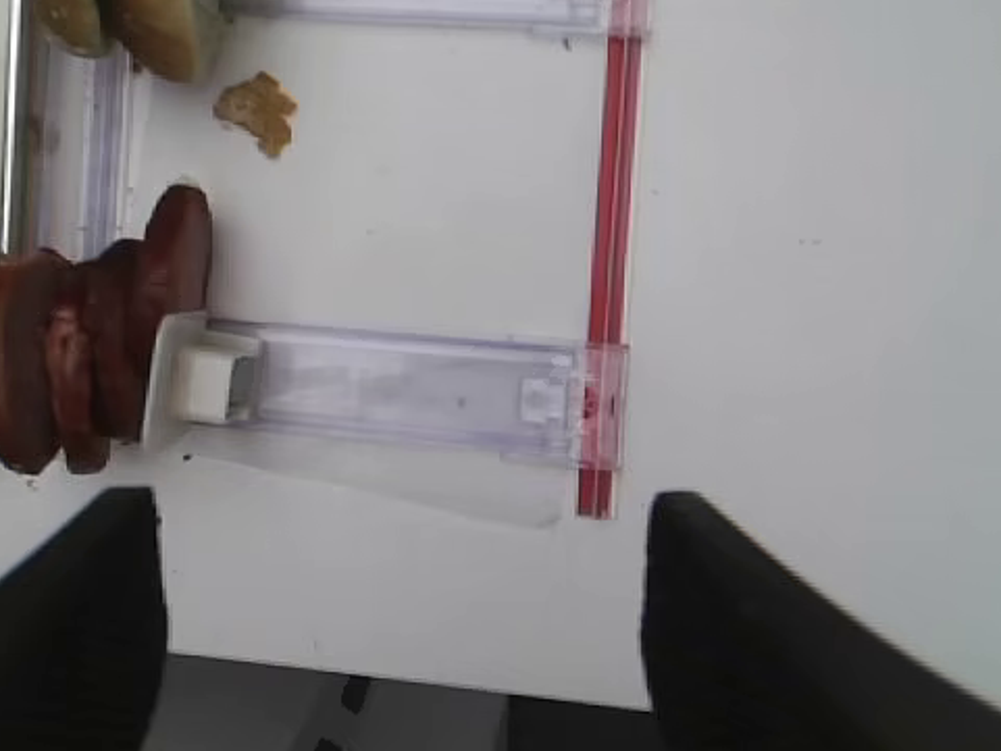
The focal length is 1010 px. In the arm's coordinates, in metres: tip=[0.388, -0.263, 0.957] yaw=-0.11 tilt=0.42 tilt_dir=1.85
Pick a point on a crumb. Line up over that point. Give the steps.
Crumb: at (259, 107)
Spot straight below the gripper: (506, 401)
Error right in the image ≈ -0.079 m
Error up in the image ≈ 0.093 m
Image right, in the arm's axes = (cos(yaw), sin(yaw)) = (cos(-0.11), sin(-0.11)) = (0.994, -0.110)
Image up, in the arm's axes = (-sin(yaw), cos(yaw)) = (0.110, 0.994)
Move = error right × image right + error up × image up = -0.079 × (0.994, -0.110) + 0.093 × (0.110, 0.994) = (-0.068, 0.101) m
New position = tip + move = (0.388, -0.263) + (-0.068, 0.101) = (0.320, -0.162) m
Distance to move = √((-0.068)² + 0.101²) = 0.122 m
Lined up before moving (within 0.02 m)? 0.122 ≥ 0.02, so no
